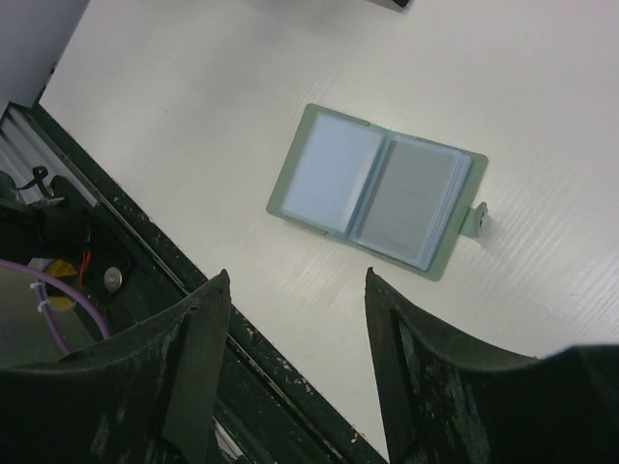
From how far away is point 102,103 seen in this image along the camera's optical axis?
493 mm

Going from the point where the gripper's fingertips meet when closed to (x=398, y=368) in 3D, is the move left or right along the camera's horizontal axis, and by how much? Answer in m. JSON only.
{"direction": "right", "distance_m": 0.027}

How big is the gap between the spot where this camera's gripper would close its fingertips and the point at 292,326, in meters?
0.205

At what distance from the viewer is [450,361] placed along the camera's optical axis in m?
0.066

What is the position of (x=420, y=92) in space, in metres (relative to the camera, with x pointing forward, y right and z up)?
(0.315, 0.090, 0.118)

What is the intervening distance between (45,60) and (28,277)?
339mm

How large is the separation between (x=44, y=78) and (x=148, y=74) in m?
0.270

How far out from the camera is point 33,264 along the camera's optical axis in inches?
19.64

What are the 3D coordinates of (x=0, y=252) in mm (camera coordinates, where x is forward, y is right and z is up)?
(377, -313, -19)

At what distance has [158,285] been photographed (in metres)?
0.420

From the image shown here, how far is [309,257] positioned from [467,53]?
0.214m

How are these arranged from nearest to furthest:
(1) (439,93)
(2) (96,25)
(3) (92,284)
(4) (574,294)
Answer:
(4) (574,294) < (1) (439,93) < (3) (92,284) < (2) (96,25)

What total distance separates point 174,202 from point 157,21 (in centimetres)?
23.5

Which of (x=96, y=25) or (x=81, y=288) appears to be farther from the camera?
(x=96, y=25)

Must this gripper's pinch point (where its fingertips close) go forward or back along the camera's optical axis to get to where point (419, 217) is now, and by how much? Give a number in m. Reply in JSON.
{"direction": "forward", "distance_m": 0.147}

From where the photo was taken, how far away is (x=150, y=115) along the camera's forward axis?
451 millimetres

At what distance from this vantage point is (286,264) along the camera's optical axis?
35.2cm

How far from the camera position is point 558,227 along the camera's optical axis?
264 mm

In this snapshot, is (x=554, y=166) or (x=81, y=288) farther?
(x=81, y=288)

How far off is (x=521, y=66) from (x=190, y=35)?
35.3 cm

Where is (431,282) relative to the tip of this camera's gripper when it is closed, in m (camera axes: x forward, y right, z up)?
(0.147, 0.099, -0.018)

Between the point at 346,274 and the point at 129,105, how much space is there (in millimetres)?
353

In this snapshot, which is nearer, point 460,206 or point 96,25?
point 460,206

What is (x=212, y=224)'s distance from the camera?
394 millimetres

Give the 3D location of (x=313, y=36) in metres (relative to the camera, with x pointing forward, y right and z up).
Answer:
(0.365, 0.002, 0.192)

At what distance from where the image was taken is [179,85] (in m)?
0.436

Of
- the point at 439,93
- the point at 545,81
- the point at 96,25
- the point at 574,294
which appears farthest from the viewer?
the point at 96,25
